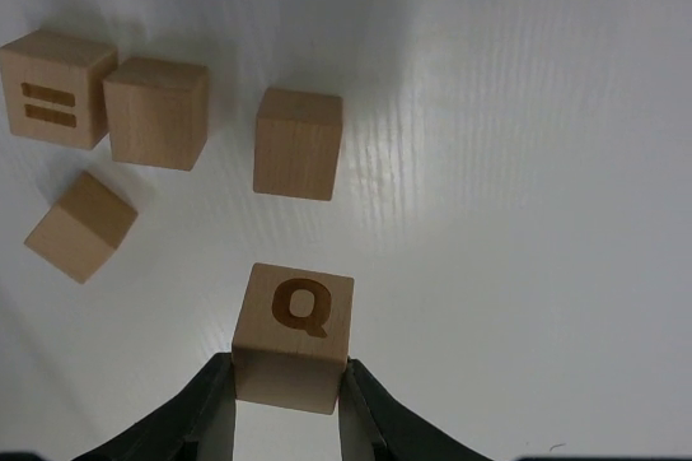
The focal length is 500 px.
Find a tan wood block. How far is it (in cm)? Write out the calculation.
Position in the image: (54, 71)
Edge pixels: (45, 140), (60, 34)
Span in the image = √((60 − 45)² + (140 − 34)²) = 107 px
Physical span ≈ 3.9 cm
Distance = focal length × physical span / span in the image = 500 × 3.9 / 107 = 18.2 cm
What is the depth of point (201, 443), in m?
0.088
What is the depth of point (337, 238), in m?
0.233
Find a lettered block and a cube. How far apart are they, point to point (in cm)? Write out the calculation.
Lettered block: pixel (291, 335), depth ≈ 13.3 cm
Cube: pixel (298, 145), depth ≈ 17.5 cm
Difference in the image plane ≈ 6.3 cm
Depth difference = 17.5 − 13.3 = 4.2 cm
Total distance = √(difference in the image plane² + depth difference²) = √(6.3² + 4.2²) = 7.6 cm
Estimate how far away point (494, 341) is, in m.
0.266
